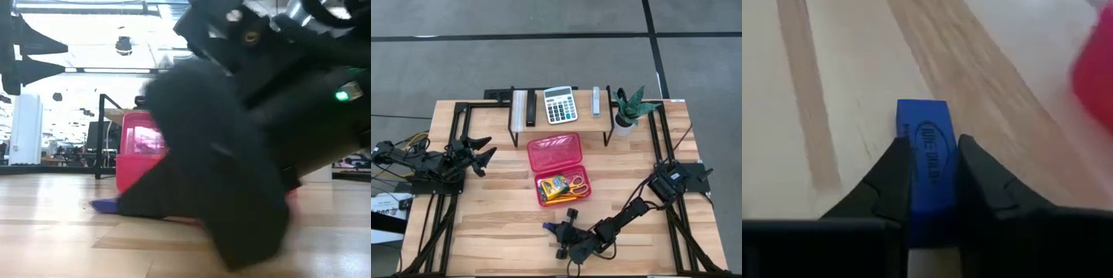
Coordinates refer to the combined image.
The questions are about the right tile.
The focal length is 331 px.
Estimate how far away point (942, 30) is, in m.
0.170
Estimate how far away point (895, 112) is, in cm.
13.2
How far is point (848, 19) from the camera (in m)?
0.171
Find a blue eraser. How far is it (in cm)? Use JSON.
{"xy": [926, 156], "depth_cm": 10.1}
